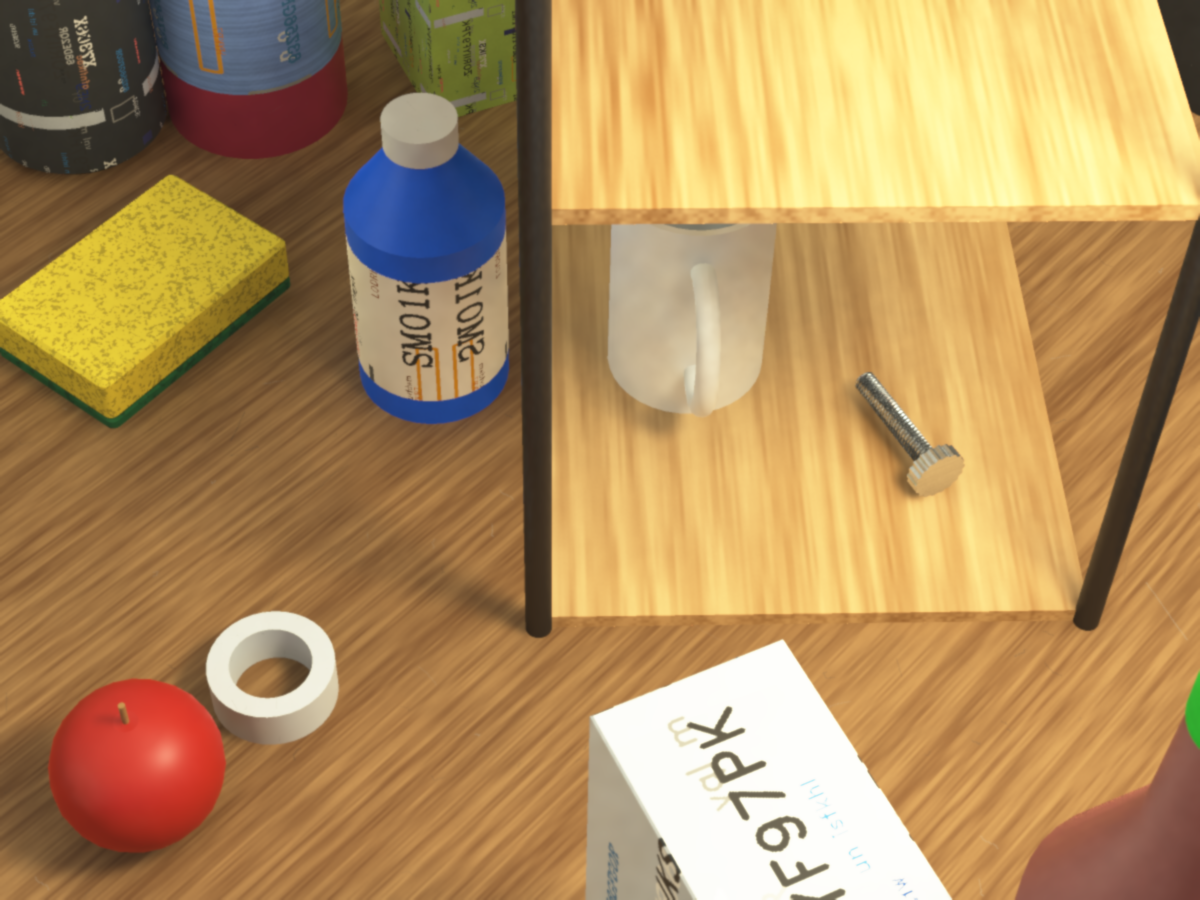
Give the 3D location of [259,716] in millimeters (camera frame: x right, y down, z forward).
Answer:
(-128, 100, 816)

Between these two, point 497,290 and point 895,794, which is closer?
point 895,794

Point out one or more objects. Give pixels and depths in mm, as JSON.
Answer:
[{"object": "sponge", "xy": [142, 300], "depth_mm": 940}, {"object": "bolt", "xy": [926, 459], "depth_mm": 889}]

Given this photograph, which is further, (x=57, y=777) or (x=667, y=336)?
(x=667, y=336)

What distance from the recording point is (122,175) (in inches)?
40.69

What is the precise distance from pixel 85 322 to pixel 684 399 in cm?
25.9

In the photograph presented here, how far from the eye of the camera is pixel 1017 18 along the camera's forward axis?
75.9 cm

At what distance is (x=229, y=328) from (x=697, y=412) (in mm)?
222

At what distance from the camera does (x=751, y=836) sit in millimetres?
591

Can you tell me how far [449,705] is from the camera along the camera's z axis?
84.3 cm

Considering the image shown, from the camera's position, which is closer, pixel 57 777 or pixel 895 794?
pixel 57 777

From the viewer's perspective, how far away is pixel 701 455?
91.8 centimetres

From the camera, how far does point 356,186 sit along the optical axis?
2.863 feet

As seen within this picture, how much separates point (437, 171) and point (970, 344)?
26.1 cm

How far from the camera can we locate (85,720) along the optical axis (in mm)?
771

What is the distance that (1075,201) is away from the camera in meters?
0.699

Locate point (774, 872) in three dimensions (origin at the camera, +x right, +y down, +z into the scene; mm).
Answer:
(47, 114, 584)

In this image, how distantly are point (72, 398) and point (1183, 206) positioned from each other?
48.1 cm
